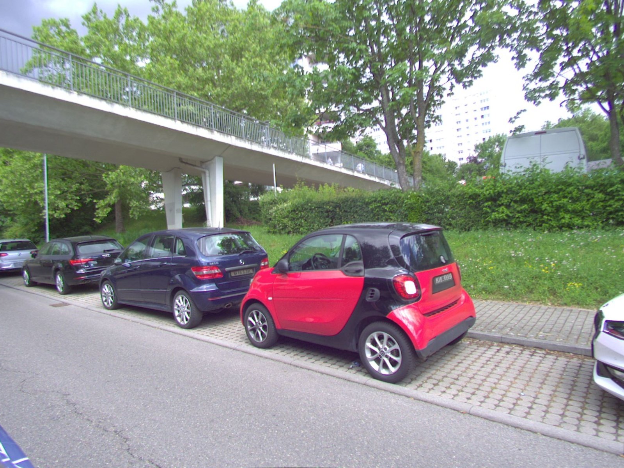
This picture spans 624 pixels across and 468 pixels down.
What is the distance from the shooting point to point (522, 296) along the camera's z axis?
665cm

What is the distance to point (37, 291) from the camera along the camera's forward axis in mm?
10667

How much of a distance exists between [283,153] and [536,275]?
51.5 feet

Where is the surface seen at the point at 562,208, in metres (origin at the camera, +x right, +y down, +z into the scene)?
(5.59, -0.56, 8.94)

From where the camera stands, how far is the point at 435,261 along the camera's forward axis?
3.94 metres

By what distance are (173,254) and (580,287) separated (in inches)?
261

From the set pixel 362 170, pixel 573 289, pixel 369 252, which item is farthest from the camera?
pixel 362 170

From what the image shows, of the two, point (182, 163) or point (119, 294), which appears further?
point (182, 163)

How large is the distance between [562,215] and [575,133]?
8.29 feet

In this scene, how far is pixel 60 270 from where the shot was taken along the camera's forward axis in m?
9.81

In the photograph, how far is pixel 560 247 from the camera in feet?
25.0

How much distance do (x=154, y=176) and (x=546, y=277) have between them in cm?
2718

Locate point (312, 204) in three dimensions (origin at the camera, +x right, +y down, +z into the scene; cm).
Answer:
(-1, -92, 1239)

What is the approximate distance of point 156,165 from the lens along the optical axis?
61.2 ft

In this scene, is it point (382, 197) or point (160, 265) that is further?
point (382, 197)

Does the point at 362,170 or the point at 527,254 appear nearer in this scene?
the point at 527,254

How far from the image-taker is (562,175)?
29.2 ft

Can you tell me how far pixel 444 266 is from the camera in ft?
13.3

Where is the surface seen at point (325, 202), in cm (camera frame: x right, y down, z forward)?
(40, -94, 1207)

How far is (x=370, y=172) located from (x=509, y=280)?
80.7 feet

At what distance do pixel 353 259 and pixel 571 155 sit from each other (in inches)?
342

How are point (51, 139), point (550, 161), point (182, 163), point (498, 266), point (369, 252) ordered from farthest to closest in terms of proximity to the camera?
point (182, 163) > point (51, 139) > point (550, 161) > point (498, 266) > point (369, 252)

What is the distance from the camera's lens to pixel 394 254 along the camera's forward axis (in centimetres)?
387
